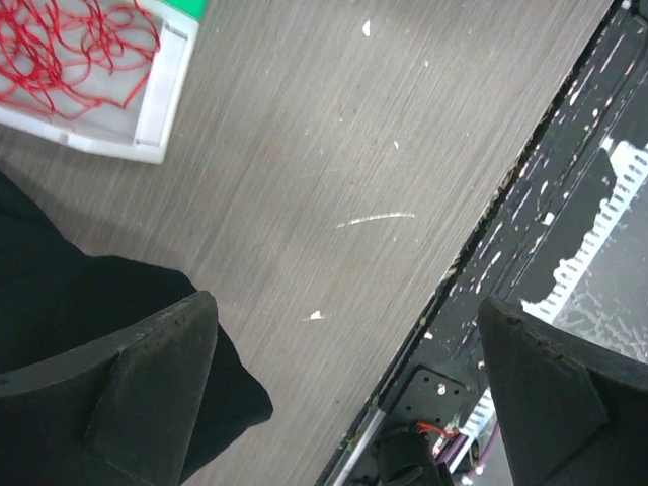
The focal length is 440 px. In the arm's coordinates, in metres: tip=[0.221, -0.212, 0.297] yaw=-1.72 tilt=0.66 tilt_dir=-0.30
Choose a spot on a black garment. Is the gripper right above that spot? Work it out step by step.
Black garment: pixel (23, 298)
Where the gripper would land: (315, 199)
Error right in the image ~ -0.185 m
Error up in the image ~ -0.040 m
Image right, in the arm's axes = (cos(yaw), sin(yaw)) = (cos(-1.72), sin(-1.72)) = (-0.149, -0.989)
Image up, in the arm's axes = (-sin(yaw), cos(yaw)) = (0.989, -0.149)
Move = error right * image right + error up * image up = -0.185 * (-0.149, -0.989) + (-0.040) * (0.989, -0.149) = (-0.012, 0.189) m
Goal = tip + move = (0.221, -0.212) + (-0.012, 0.189) = (0.209, -0.023) m
Length of the move = sqrt((-0.012)**2 + 0.189**2) = 0.189 m
Lined up (within 0.02 m)? 0.189 >= 0.02, so no
